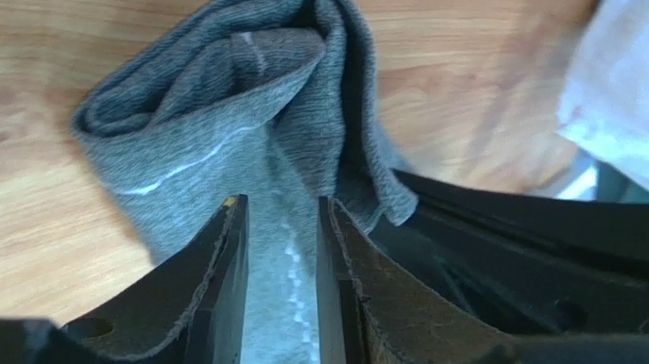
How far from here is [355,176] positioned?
0.189m

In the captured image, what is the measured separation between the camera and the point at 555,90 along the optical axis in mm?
512

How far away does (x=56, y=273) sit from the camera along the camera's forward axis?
0.610 ft

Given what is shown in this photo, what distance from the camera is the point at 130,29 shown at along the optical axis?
0.156 metres

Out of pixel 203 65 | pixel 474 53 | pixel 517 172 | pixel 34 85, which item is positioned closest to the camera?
pixel 34 85

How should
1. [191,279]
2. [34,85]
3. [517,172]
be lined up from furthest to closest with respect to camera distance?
[517,172] > [34,85] > [191,279]

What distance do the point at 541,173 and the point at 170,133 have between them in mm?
564

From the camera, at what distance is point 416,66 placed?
0.970ft

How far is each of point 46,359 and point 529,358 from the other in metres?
0.026

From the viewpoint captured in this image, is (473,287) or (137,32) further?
(473,287)

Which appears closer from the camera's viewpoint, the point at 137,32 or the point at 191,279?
the point at 191,279

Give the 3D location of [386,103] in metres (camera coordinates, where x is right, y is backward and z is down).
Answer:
(0.029, -0.293, -0.038)

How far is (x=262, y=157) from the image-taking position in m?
0.188

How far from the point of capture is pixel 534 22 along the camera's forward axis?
385mm

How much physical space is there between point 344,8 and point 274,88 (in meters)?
0.036

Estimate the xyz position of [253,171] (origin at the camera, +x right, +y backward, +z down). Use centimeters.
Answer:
(-2.2, -19.0, -0.4)

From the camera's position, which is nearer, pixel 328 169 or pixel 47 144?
pixel 47 144

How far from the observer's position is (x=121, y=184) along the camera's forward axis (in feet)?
0.533

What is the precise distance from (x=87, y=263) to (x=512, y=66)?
0.301 m

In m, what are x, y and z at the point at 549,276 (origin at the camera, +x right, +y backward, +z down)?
(0.061, -0.172, 0.025)

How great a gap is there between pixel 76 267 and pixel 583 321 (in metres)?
0.147

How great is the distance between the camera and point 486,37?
0.340 meters

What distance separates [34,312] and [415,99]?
0.668ft
